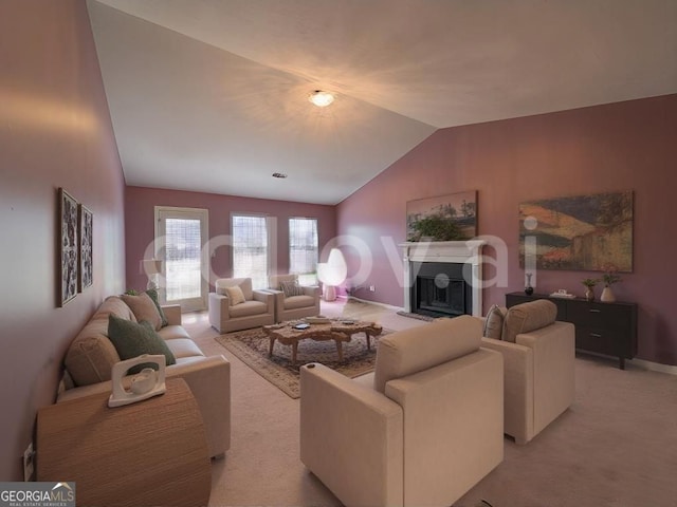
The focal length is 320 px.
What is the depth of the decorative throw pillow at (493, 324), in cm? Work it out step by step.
Edge pixels: (497, 305), (491, 338)
Real span ≈ 26.7 cm
Span in pixels = √((497 − 491)² + (338 − 305)²) = 34 px
Depth = focal length × real span / span in pixels = 320 × 26.7 / 34 = 251.3 cm
